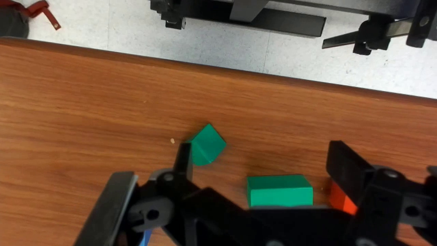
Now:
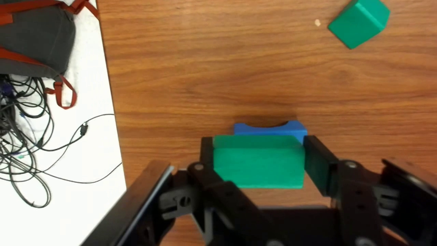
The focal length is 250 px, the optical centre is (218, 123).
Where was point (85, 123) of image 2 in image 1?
hidden
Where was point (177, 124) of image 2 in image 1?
[48, 198]
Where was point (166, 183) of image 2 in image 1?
on the gripper
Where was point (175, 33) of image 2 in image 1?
[54, 126]
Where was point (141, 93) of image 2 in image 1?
[18, 168]
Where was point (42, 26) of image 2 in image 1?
out of view
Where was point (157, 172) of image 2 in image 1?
on the gripper
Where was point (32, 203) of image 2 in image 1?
out of view
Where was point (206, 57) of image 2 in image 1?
[79, 150]
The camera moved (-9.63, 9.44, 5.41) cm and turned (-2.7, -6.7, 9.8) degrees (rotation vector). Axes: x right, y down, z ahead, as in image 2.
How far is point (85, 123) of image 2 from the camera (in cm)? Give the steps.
In image 1: hidden, so can't triangulate
Depth by eye ≈ 102.9 cm
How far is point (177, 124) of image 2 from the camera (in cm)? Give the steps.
In image 1: (48, 198)
Lens distortion: small
Without the rotation = (48, 198) rotated by (2.7, 6.7, -9.8) degrees = (102, 204)
Shift in y = 204 − 124 = 80 px
Pixels from centre = 204 − 123 = 81 px
Depth = (focal length × move down − pixels from centre × move ahead) ÷ shift = (250 × 9.44 − 81 × 5.41) ÷ 80 = (2360 − 438.21) ÷ 80 = 1921.79 ÷ 80 = 24.0 cm
